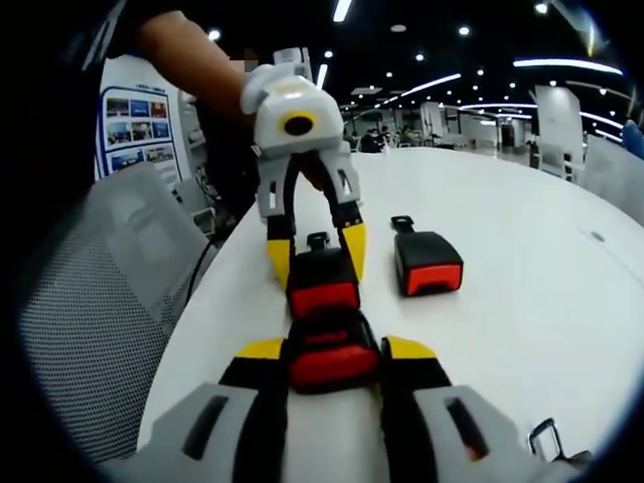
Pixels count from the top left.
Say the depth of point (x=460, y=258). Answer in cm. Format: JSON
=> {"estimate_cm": 14.1}
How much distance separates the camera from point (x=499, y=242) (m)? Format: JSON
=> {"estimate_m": 0.194}
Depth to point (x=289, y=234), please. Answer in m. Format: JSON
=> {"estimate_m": 0.179}
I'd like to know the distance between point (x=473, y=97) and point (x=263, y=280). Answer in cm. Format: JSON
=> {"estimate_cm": 673.0}
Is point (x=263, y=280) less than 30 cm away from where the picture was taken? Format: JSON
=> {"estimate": true}
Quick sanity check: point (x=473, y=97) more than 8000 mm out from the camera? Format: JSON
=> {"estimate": false}
